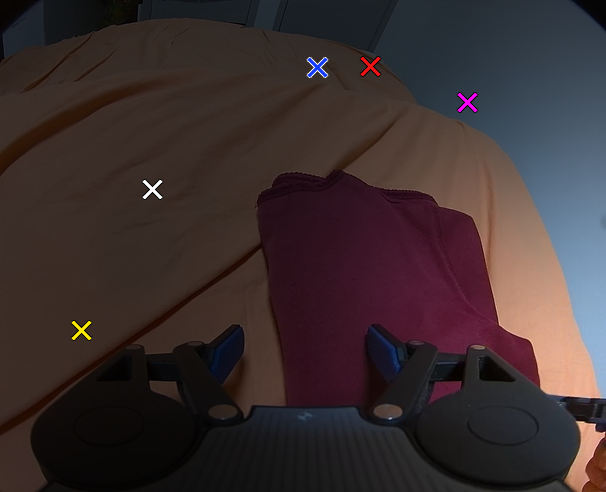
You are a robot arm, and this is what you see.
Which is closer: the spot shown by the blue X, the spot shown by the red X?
the spot shown by the blue X
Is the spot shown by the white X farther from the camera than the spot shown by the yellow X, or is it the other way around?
the spot shown by the white X
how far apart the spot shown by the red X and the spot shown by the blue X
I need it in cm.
approx. 31.5 cm
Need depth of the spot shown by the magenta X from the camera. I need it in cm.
approx. 146.1 cm
